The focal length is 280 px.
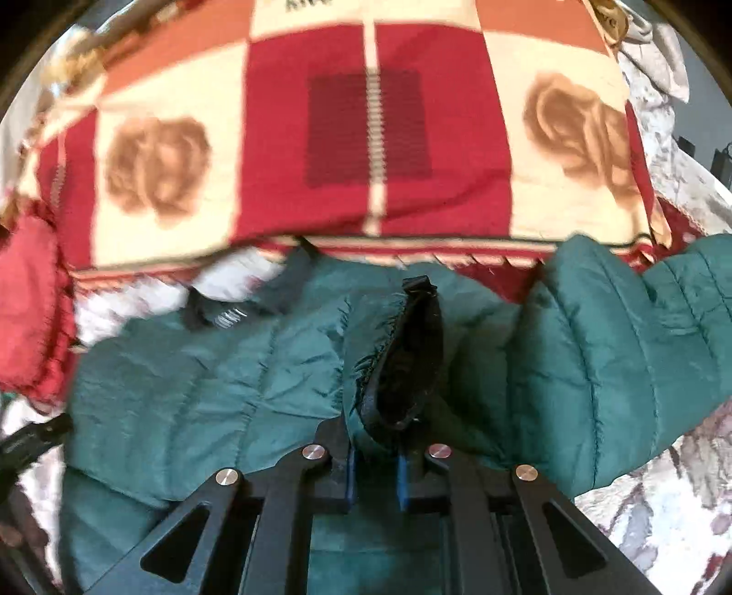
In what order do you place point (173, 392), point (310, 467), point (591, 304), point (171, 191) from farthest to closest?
1. point (171, 191)
2. point (173, 392)
3. point (591, 304)
4. point (310, 467)

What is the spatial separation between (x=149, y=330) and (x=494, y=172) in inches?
16.08

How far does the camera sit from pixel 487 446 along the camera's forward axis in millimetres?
121

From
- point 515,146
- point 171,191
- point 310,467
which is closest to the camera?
point 310,467

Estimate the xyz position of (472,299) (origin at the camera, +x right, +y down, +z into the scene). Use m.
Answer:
(0.081, -0.020, 0.208)

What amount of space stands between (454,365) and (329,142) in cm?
22.9

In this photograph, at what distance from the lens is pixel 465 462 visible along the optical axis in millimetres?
72

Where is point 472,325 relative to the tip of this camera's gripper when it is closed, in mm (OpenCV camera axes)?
(70, -36, 56)

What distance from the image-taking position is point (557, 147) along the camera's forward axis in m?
0.207

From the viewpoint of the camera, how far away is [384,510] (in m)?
0.111

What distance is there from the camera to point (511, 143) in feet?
0.713

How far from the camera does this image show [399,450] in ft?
0.274

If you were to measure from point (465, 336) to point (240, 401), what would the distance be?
14.6 cm

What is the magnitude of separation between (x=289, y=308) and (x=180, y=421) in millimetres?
132

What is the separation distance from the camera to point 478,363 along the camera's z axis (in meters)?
0.150

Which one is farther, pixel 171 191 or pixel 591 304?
pixel 171 191

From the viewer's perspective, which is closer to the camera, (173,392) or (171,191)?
(173,392)

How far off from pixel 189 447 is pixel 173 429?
0.069ft

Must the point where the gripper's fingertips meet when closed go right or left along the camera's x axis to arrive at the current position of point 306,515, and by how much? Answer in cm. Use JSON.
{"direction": "left", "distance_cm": 1.7}

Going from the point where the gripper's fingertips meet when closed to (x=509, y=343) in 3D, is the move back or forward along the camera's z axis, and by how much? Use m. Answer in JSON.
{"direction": "forward", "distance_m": 0.020}

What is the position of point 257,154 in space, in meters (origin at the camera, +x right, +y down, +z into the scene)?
(-0.112, -0.172, 0.232)

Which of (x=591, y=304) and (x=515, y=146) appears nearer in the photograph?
(x=591, y=304)

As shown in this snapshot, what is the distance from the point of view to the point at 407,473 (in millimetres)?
74

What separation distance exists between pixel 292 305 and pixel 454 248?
0.535 ft

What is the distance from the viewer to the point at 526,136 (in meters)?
0.211

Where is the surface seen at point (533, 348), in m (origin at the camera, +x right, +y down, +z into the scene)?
(0.085, 0.013, 0.128)

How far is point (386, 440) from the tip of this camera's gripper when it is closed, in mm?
45
